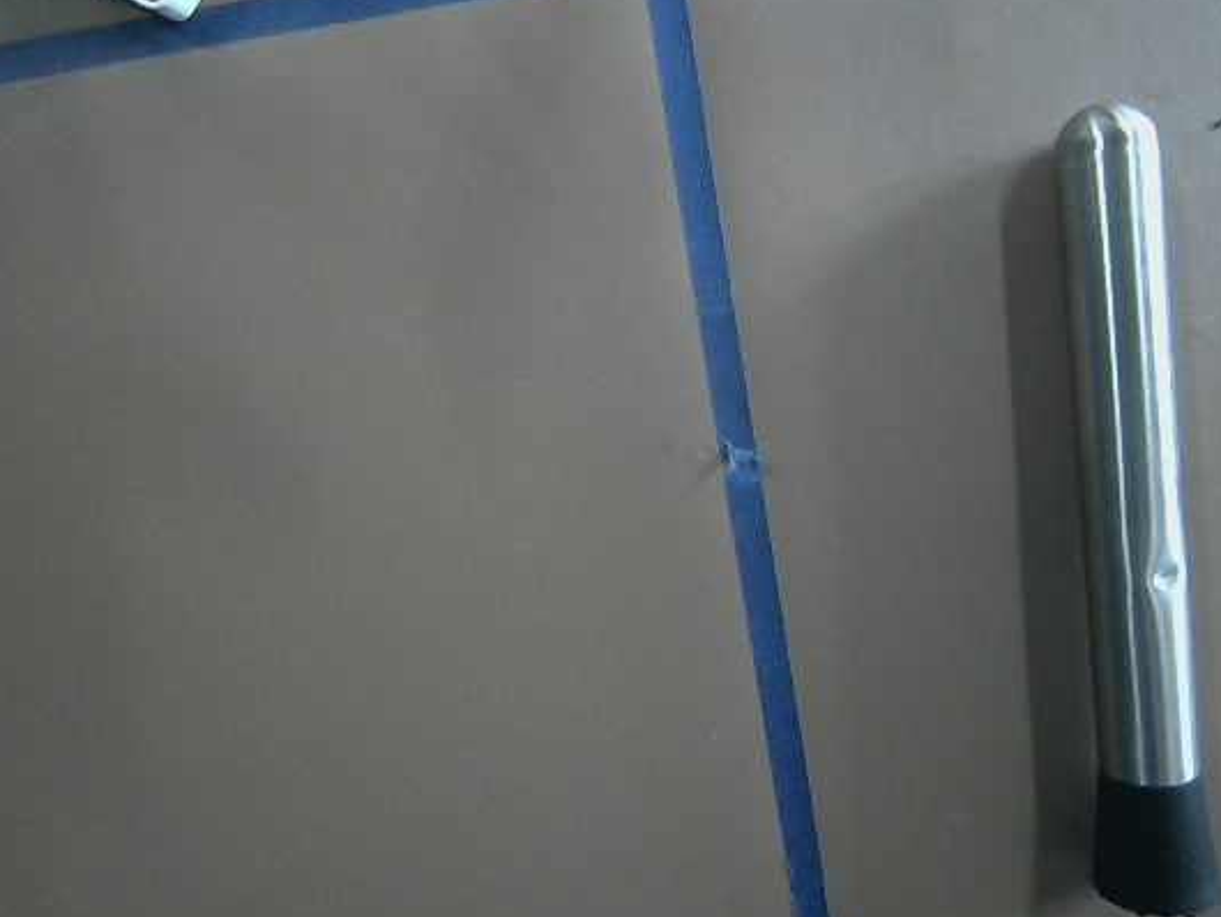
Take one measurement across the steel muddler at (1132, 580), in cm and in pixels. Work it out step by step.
Physical size ≈ 20.7 cm
Edges: (1094, 106), (1159, 914)
Apparent size = √((1159 − 1094)² + (914 − 106)²) = 811 px
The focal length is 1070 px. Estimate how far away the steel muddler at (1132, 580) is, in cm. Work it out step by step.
Depth = focal length × physical size / apparent size = 1070 × 20.7 / 811 = 27.3 cm
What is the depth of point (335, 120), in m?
0.276
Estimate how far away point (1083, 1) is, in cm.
27.3
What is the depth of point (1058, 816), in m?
0.301
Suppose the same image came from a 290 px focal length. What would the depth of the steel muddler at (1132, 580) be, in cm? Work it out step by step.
Depth = focal length × physical size / apparent size = 290 × 20.7 / 811 = 7.4 cm
